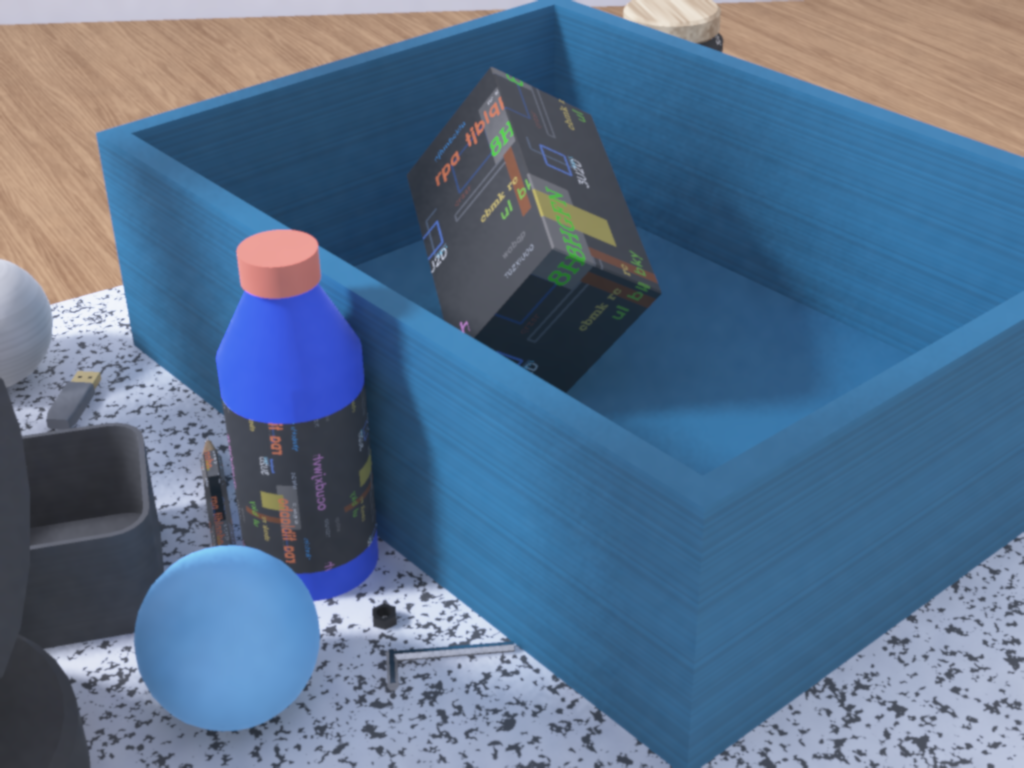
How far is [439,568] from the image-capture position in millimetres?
615

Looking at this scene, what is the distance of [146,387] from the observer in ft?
2.468

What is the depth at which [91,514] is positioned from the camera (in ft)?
2.153

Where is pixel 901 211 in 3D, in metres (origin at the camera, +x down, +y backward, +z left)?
(-0.084, -0.731, -0.190)

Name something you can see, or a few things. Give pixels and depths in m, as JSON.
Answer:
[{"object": "bottle", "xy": [298, 419], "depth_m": 0.565}, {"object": "hex key", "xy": [439, 653], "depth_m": 0.582}]

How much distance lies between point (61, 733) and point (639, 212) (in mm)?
491

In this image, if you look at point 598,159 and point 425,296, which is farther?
point 425,296

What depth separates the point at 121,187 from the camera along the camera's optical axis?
723mm

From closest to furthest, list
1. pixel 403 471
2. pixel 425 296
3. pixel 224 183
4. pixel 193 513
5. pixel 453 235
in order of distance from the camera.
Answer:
pixel 403 471 → pixel 193 513 → pixel 453 235 → pixel 224 183 → pixel 425 296

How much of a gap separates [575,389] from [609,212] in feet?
0.301

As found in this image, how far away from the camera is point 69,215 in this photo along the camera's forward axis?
274.2cm

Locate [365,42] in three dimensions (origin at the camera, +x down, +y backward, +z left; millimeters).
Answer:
(-796, -3486, 342)

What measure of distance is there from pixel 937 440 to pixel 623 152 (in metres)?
0.367

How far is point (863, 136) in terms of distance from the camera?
2.401ft

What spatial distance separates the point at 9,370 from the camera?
2.383 ft

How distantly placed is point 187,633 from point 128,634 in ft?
0.309

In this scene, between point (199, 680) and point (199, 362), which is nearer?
point (199, 680)

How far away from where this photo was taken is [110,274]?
2547 millimetres
